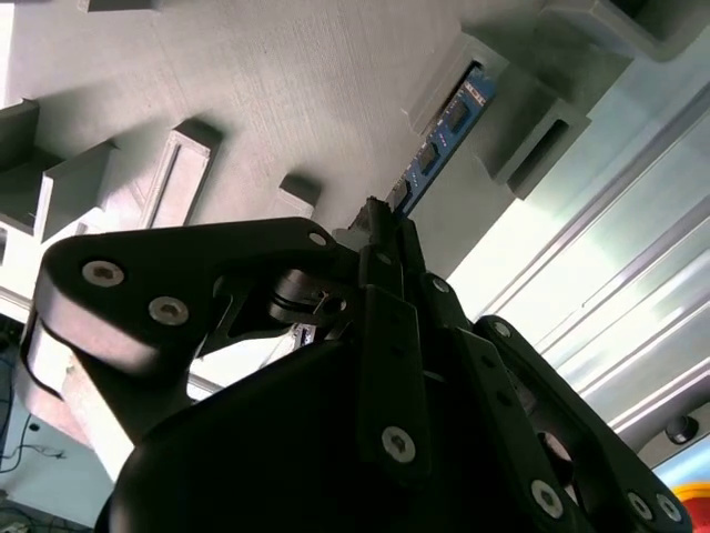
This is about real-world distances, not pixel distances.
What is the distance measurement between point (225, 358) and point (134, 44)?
17.1 cm

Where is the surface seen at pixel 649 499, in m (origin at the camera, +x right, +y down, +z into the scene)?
(0.057, 0.045, 0.084)

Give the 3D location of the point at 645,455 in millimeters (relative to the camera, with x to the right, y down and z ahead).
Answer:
(166, 110, 248)

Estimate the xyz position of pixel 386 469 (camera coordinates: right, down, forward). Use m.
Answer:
(0.005, 0.029, 0.062)

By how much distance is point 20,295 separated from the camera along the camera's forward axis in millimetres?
250

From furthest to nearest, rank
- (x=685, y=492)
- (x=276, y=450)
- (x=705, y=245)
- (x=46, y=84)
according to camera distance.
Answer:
(x=685, y=492)
(x=705, y=245)
(x=46, y=84)
(x=276, y=450)

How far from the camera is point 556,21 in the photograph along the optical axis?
0.499 feet

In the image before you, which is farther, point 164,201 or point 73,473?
point 73,473

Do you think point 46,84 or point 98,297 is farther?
point 46,84

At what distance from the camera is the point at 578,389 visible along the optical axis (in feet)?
0.826

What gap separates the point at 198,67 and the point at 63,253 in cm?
12.0

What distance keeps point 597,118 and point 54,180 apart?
0.208 meters

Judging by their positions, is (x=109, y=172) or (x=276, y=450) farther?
(x=109, y=172)

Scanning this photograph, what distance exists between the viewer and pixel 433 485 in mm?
69

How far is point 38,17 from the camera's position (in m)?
0.164

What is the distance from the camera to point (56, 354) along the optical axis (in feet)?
0.246

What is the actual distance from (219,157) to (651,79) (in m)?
0.174

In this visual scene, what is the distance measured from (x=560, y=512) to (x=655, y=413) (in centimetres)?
24.2

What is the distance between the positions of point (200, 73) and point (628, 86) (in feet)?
0.542

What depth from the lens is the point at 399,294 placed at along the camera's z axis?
0.366 feet

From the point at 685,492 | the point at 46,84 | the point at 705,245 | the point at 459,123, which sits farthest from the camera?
the point at 685,492

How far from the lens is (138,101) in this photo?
7.01 inches

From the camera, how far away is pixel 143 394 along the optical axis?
2.83 inches
